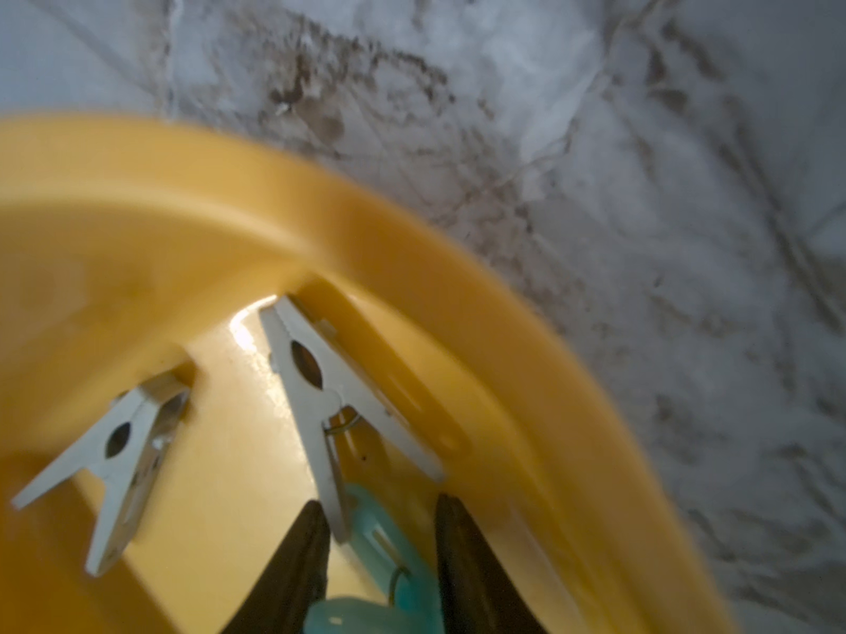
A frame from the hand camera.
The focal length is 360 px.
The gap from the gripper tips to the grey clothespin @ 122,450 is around 2.8 in.
